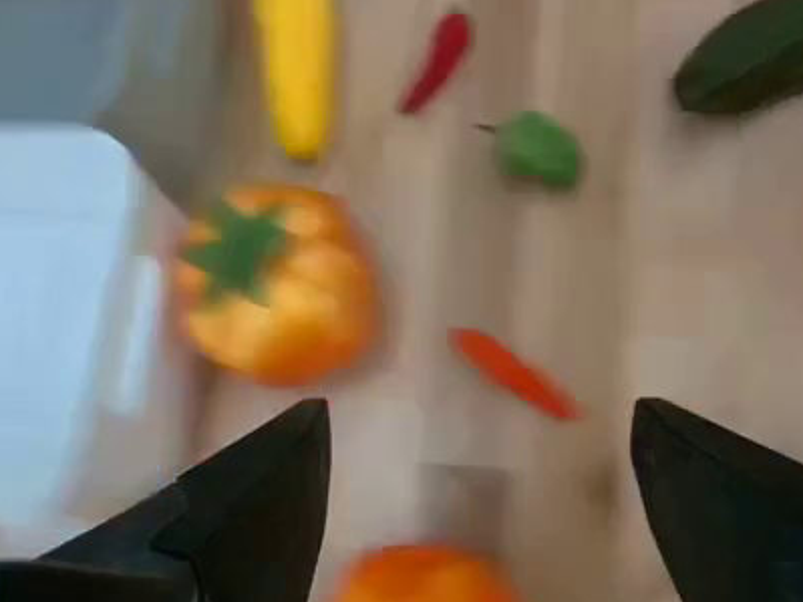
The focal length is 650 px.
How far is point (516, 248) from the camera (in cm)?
28.5
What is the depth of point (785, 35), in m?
0.259
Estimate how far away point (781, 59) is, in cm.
26.2
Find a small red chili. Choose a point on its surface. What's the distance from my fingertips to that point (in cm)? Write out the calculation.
Where the fingertips would meet: pixel (481, 433), depth: about 11.0 cm
Small red chili: pixel (512, 373), depth: about 26.2 cm
Forward = object depth - fingertip depth = 26.2 - 11.0 = 15.2 cm
Right of the fingertips: about 2.7 cm
Down from the fingertips: about 0.3 cm
Straight-line distance = sqrt(forward^2 + right^2 + down^2) = sqrt(15.2^2 + 2.7^2 + 0.3^2) = 15.4 cm
